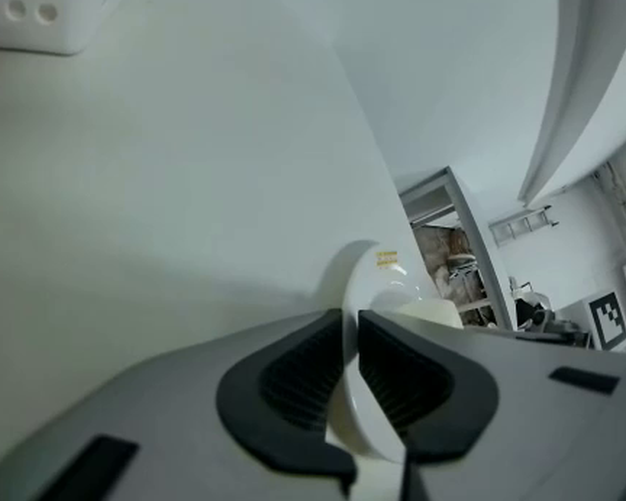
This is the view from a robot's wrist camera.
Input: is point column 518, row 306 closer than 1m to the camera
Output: Nope
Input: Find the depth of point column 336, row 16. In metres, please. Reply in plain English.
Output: The camera is separated from point column 336, row 16 by 0.255m.
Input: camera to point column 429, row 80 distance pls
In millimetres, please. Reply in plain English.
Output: Point column 429, row 80 has a depth from the camera of 416mm.
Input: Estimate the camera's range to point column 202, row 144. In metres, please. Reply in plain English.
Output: The depth of point column 202, row 144 is 0.101m.
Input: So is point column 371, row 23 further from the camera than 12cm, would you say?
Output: Yep
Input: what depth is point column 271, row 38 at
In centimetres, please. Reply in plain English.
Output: The camera is separated from point column 271, row 38 by 17.1cm.
